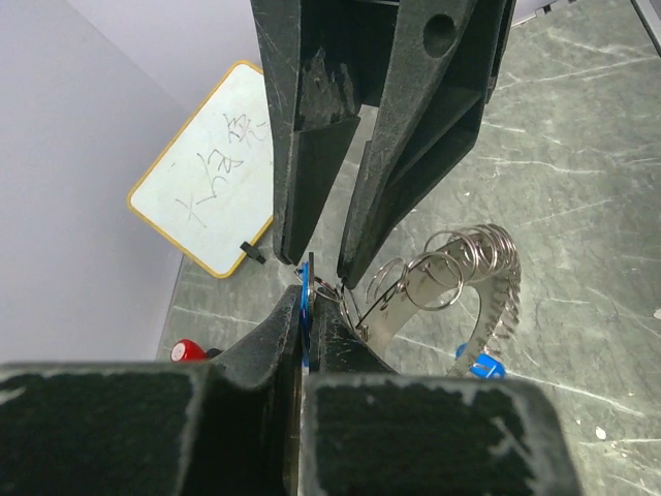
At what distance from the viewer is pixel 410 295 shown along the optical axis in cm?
15.6

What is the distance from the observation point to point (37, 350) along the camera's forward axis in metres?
0.525

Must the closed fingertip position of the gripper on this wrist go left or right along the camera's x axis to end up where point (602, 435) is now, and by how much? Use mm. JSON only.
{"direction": "right", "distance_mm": 208}

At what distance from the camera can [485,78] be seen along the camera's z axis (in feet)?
0.424

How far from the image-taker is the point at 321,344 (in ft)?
0.305

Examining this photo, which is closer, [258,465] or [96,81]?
[258,465]

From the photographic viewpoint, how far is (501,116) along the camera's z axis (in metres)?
0.495

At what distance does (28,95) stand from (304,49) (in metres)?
0.634

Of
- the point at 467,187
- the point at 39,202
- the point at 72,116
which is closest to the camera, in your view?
the point at 467,187

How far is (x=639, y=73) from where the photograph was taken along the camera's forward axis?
425mm

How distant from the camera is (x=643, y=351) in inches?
12.44

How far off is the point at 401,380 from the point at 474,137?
13.7 centimetres

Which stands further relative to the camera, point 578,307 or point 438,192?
point 438,192

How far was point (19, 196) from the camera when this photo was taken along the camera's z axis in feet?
1.761

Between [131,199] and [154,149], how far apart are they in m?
0.155

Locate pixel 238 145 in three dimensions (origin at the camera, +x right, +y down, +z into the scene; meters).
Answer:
(-0.141, -0.163, 0.625)

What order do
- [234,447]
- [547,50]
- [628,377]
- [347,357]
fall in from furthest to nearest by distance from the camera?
[547,50] → [628,377] → [347,357] → [234,447]

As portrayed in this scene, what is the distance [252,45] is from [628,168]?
57.2 cm

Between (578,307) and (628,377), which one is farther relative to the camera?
(578,307)

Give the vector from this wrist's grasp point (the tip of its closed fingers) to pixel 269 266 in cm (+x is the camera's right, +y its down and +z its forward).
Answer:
(-9.0, 0.4, 44.7)

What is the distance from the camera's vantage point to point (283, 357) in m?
0.087

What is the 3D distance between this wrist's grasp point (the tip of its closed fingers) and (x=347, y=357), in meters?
0.064

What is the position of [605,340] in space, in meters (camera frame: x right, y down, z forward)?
(0.230, 0.075, 0.333)

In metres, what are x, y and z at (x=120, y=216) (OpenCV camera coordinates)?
(-0.344, -0.056, 0.660)

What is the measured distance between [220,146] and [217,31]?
0.199 m

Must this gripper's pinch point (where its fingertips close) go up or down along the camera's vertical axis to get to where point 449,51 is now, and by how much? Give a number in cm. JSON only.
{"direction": "up", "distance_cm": 6.8}

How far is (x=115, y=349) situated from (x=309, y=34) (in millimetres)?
631
